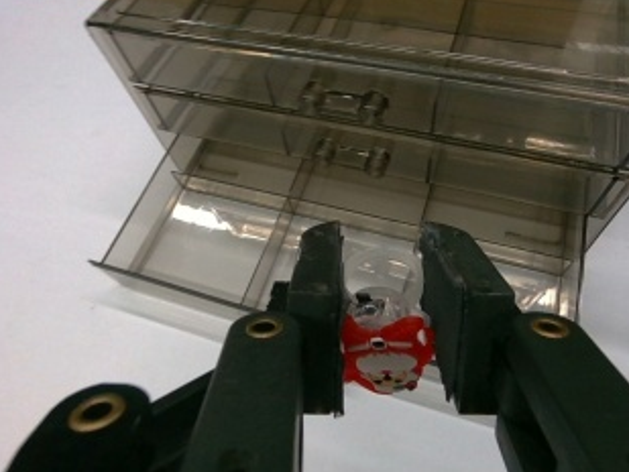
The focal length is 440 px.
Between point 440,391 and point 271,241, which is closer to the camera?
point 440,391

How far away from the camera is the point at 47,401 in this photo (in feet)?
0.73

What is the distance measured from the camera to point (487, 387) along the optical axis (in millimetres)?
73

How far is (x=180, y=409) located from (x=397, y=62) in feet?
0.45

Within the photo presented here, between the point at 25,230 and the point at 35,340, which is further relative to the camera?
the point at 25,230

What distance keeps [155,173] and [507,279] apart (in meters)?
0.20

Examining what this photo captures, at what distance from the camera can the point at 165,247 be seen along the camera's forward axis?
255 mm

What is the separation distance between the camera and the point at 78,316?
243 millimetres

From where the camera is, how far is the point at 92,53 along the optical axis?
36.1cm

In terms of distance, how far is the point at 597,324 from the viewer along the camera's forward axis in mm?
198

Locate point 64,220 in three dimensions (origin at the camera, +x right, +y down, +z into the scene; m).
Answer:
(-0.151, -0.009, 0.277)

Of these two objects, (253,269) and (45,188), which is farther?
(45,188)

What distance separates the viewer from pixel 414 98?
0.545 ft

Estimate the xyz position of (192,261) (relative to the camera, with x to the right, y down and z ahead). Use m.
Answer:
(-0.066, 0.014, 0.249)

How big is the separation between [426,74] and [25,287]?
241mm

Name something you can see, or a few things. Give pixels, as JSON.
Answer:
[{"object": "clear dome", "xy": [383, 355]}]

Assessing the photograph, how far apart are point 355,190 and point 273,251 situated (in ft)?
0.19

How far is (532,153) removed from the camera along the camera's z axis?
16.7 centimetres
